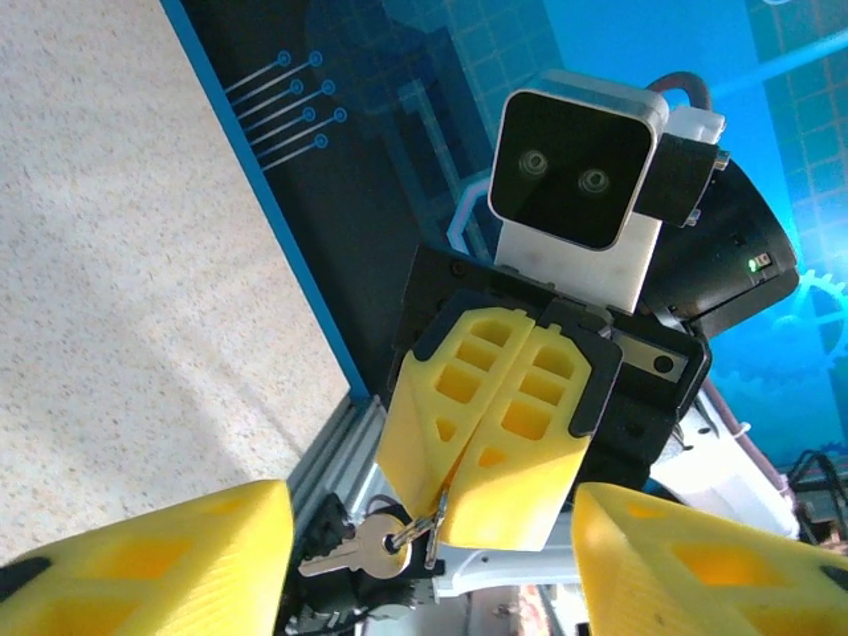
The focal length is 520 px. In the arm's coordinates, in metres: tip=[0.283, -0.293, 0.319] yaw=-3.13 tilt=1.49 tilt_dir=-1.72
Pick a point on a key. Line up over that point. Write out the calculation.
Key: at (349, 551)
Going straight down, the gripper lands: left of the picture
Error right in the picture ≈ 0.298 m
Error up in the picture ≈ 0.190 m
Picture right, in the arm's axes = (cos(yaw), sin(yaw)) = (cos(-3.13), sin(-3.13)) = (-1.000, -0.012)
Picture up, in the arm's axes = (-sin(yaw), cos(yaw)) = (0.012, -1.000)
Move = error right · picture right + error up · picture up = 0.298 · (-1.000, -0.012) + 0.190 · (0.012, -1.000) = (-0.296, -0.194) m
Target = tip + move = (0.283, -0.293) + (-0.296, -0.194) = (-0.013, -0.487) m
Length of the move = √((-0.296)² + (-0.194)²) = 0.354 m
Already lined up (within 0.02 m)? 0.354 ≥ 0.02, so no
